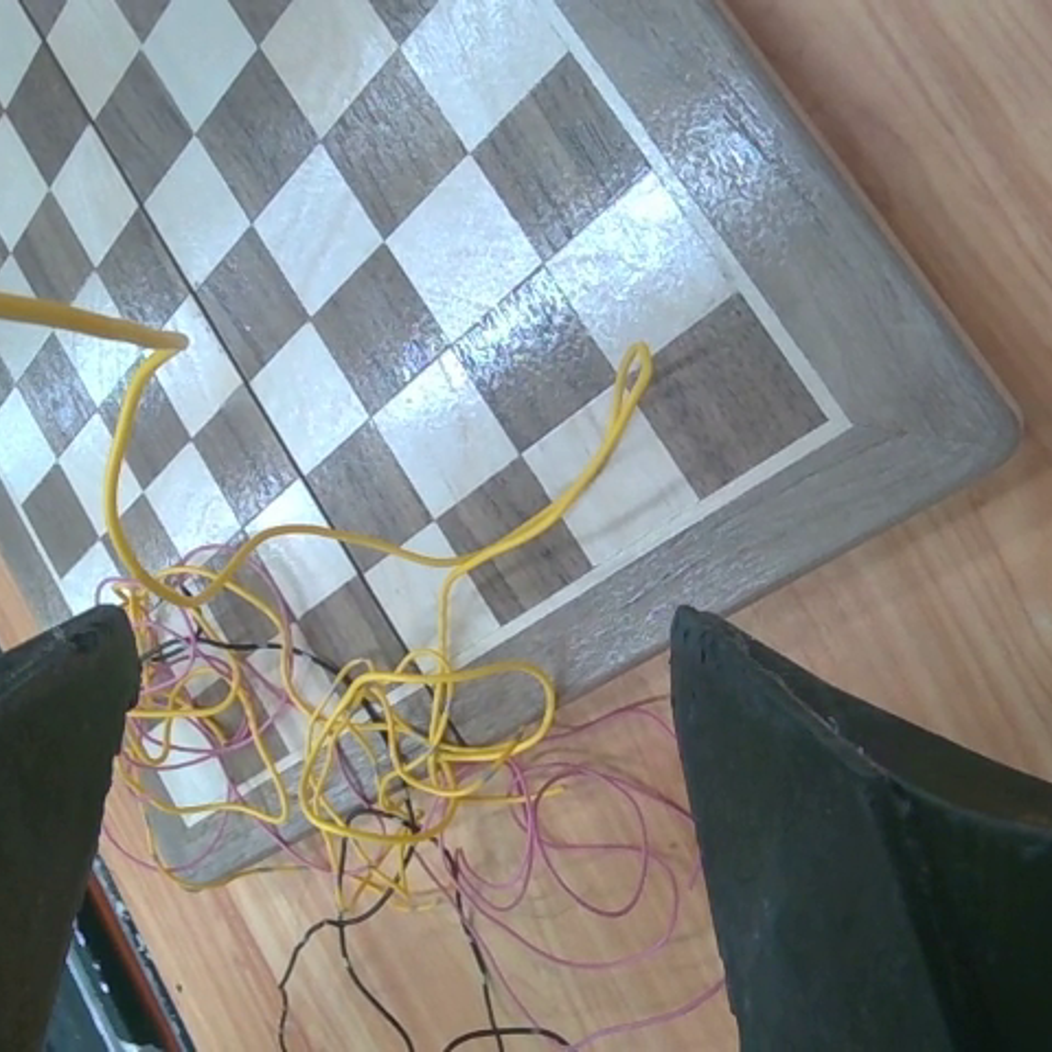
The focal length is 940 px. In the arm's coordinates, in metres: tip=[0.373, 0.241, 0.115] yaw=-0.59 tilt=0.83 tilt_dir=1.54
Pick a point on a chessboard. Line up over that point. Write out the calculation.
Chessboard: at (421, 196)
Where the gripper would land: (575, 541)
Gap right in the image ≈ -0.040 m
Gap up in the image ≈ 0.077 m
Image right, in the arm's axes = (cos(yaw), sin(yaw)) = (cos(-0.59), sin(-0.59)) = (0.831, -0.556)
Image up, in the arm's axes = (-sin(yaw), cos(yaw)) = (0.556, 0.831)
Move = gap right * image right + gap up * image up = -0.040 * (0.831, -0.556) + 0.077 * (0.556, 0.831) = (0.010, 0.086) m
New position = tip + move = (0.373, 0.241) + (0.010, 0.086) = (0.383, 0.327) m
Length of the move = sqrt(0.010^2 + 0.086^2) = 0.087 m
Already lined up (within 0.02 m)? 0.087 >= 0.02, so no
